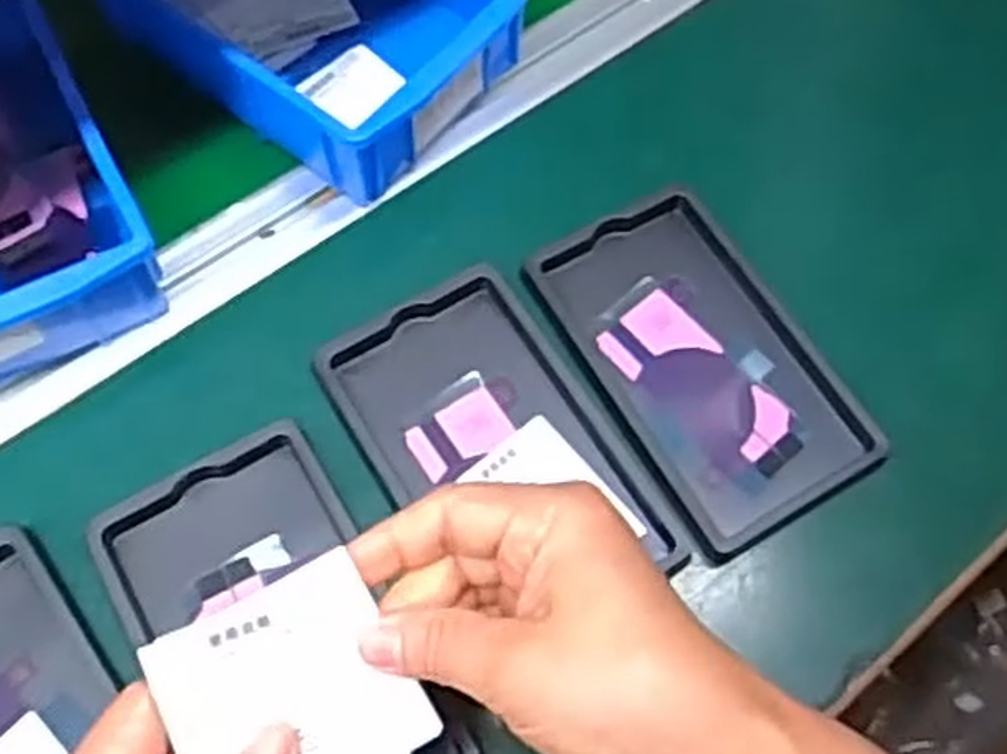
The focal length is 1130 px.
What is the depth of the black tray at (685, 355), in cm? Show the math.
Endpoints: (611, 217), (806, 510)
Actual size ≈ 15.8 cm
Apparent size = sqrt((806 - 611)^2 + (510 - 217)^2) = 352 px
Distance from the camera = focal length * actual size / apparent size = 1130 * 15.8 / 352 = 50.7 cm
